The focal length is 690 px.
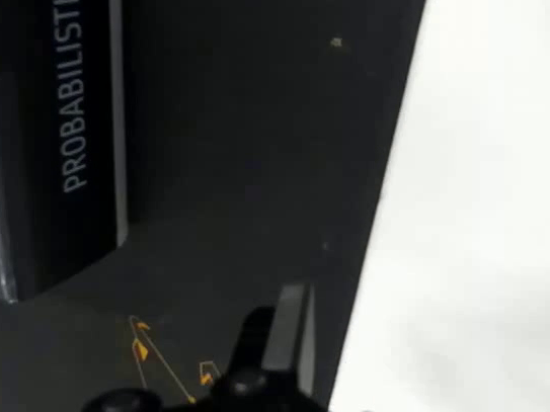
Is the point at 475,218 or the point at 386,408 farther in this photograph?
the point at 386,408

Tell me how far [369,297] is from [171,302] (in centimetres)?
7.4

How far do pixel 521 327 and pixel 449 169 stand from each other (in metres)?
0.052

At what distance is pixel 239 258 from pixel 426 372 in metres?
0.070

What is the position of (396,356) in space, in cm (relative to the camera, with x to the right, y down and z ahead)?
(3.9, 4.8, 21.7)

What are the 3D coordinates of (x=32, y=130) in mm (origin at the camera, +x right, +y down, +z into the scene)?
(-61, -19, 188)

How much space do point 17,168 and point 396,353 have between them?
122 mm

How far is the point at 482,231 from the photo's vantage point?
0.187 metres

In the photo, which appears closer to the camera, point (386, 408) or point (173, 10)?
point (173, 10)

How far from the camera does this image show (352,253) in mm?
208

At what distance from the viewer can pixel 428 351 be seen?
8.31 inches

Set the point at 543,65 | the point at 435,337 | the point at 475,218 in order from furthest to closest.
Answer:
1. the point at 435,337
2. the point at 475,218
3. the point at 543,65

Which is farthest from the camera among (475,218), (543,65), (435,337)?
(435,337)

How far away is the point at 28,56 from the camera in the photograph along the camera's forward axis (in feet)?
0.590

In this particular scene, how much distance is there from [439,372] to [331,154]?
0.077 m

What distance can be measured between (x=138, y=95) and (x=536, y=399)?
152 millimetres

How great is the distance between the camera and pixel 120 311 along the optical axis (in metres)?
0.261

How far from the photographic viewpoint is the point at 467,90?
17.4 cm

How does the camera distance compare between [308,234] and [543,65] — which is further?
[308,234]

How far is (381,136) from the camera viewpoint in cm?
18.9

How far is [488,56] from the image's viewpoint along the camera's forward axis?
169 millimetres

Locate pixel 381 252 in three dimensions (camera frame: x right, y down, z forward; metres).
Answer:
(0.032, 0.014, 0.204)

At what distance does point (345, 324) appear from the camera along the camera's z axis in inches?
8.65
